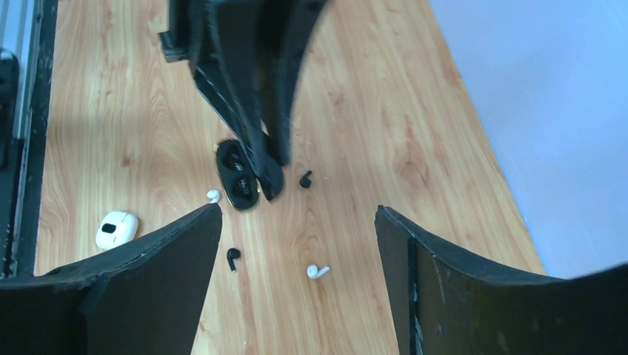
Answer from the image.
Operator: What depth does the camera see point 140,263 at?
Options: 3.7 centimetres | 1.7 centimetres | 8.1 centimetres | 17.7 centimetres
Robot: 8.1 centimetres
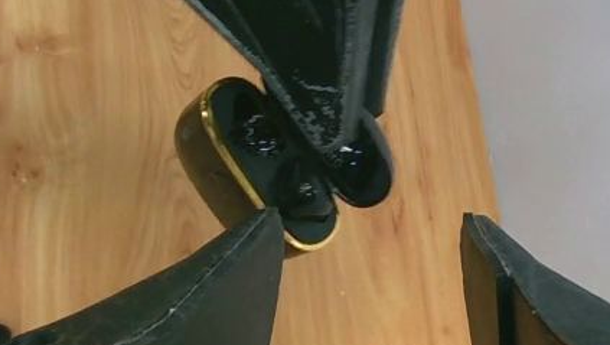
Operator: What depth does the camera see point 153,285 at?
Options: 5.6 centimetres | 3.1 centimetres | 19.1 centimetres | 10.4 centimetres
Robot: 10.4 centimetres
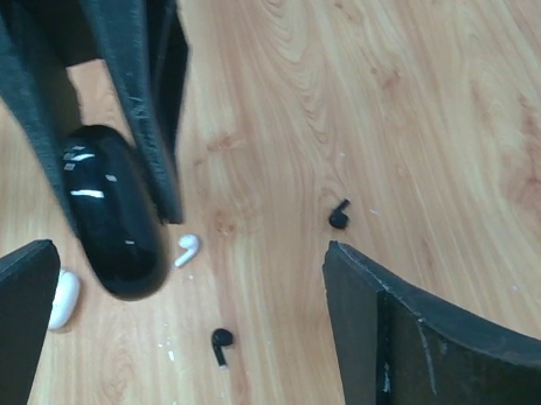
Operator: What depth does the camera see point 348,165 at?
Options: 87.4 centimetres | 48.8 centimetres
Robot: 48.8 centimetres
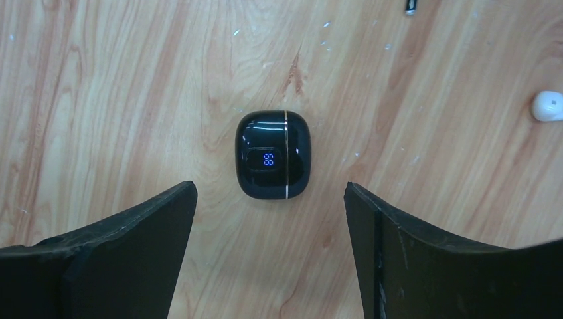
Operator: What depth does the camera see point 206,134 at?
Options: 12.2 centimetres | 18.0 centimetres | 26.5 centimetres
Robot: 18.0 centimetres
